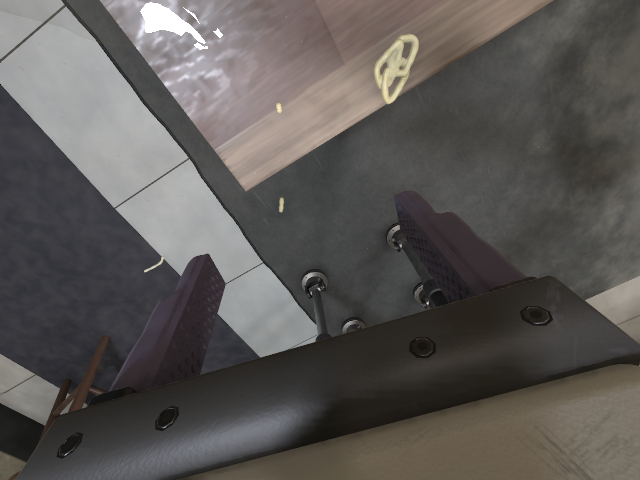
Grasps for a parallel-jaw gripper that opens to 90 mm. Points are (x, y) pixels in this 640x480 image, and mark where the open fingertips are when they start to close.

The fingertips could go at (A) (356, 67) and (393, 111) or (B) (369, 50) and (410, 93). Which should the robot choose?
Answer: B

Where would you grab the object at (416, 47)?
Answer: [[373, 44], [415, 87]]

